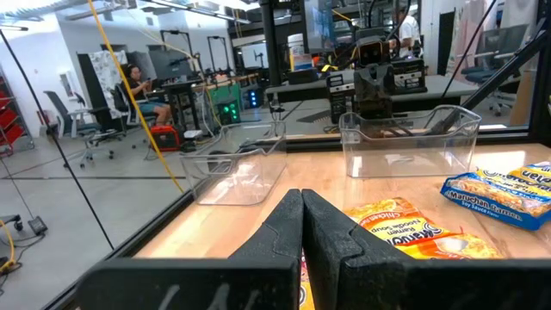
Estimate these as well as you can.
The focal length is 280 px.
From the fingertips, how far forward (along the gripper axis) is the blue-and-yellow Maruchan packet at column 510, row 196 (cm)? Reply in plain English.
In the gripper's forward direction, the gap from the tips to the blue-and-yellow Maruchan packet at column 510, row 196 measures 24.5 cm.

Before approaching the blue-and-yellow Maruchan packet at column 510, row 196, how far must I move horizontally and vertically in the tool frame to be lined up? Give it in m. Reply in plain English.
The sideways and vertical offset from the gripper's axis to the blue-and-yellow Maruchan packet at column 510, row 196 is 0.310 m right and 0.125 m down.

